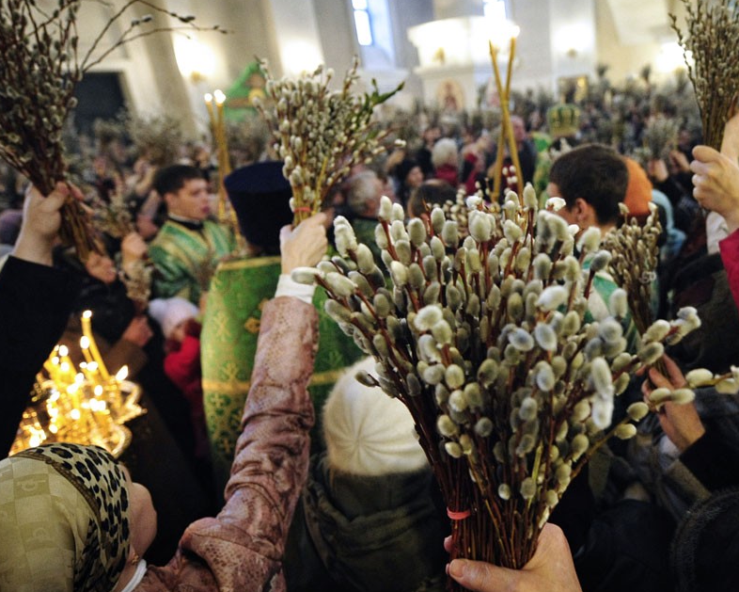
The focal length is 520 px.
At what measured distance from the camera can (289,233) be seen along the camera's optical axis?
1.49 meters

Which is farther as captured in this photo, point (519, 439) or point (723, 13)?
point (723, 13)

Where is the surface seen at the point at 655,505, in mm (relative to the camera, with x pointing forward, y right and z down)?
(1317, 738, 540)

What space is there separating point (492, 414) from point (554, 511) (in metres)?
0.57

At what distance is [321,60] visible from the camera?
10977 millimetres

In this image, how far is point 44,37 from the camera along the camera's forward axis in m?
1.39

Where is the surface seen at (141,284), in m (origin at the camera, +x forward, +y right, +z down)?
(2.67, -1.14, -0.06)

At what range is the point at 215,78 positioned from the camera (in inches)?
399

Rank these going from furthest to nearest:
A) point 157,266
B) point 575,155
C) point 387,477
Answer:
point 157,266 > point 575,155 > point 387,477

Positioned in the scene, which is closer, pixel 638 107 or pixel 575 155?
pixel 575 155

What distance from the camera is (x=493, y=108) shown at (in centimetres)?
956

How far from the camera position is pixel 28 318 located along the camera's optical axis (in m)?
1.39

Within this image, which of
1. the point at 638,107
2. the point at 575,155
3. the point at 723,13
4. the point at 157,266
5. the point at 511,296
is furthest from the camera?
the point at 638,107

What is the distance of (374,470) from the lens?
1.25m

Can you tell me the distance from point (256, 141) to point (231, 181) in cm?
546

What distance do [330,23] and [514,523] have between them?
12228 mm

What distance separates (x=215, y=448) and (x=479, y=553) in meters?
1.31

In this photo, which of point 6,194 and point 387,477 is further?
point 6,194

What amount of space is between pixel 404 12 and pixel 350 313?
15443mm

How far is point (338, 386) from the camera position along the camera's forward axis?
51.8 inches

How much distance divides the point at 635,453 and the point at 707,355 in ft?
1.12

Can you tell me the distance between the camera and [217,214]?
4.50 m

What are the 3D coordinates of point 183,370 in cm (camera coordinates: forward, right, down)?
(238, -84, 34)
